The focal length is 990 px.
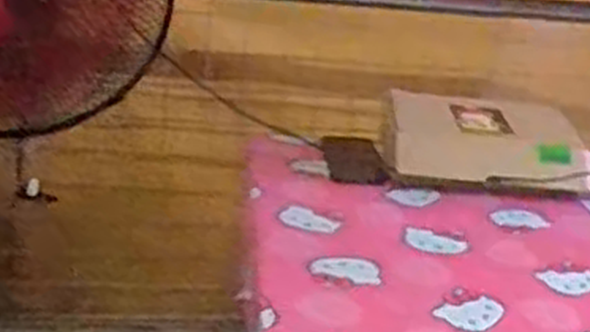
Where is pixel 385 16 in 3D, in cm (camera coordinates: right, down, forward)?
(14.4, -24.0, 158.6)

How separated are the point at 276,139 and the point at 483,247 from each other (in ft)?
1.713

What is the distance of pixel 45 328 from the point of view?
1.636 meters

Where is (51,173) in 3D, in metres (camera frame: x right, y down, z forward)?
(-0.369, 0.009, 1.590)

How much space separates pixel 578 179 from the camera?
1.310 metres

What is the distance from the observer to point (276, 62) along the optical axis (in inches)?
62.04

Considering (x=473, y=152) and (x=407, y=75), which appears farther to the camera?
(x=407, y=75)

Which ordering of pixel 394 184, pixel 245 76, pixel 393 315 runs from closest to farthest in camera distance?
pixel 393 315, pixel 394 184, pixel 245 76

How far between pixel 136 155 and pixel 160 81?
136 mm

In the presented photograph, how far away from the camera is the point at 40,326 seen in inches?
64.38

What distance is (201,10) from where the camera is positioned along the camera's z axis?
148.5 centimetres

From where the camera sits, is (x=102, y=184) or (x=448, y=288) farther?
(x=102, y=184)

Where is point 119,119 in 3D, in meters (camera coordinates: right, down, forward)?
(-0.267, -0.073, 1.577)

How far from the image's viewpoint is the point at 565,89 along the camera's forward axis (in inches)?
68.62

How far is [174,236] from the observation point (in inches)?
64.72

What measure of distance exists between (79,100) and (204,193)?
38.4cm

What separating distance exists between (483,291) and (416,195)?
10.17 inches

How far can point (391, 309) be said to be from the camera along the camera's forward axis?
101.5cm

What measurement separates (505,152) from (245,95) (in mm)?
450

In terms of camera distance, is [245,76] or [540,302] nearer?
[540,302]

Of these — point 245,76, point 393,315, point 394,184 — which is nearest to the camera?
point 393,315

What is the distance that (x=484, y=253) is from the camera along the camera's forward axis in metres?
1.158

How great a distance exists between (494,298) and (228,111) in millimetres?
672
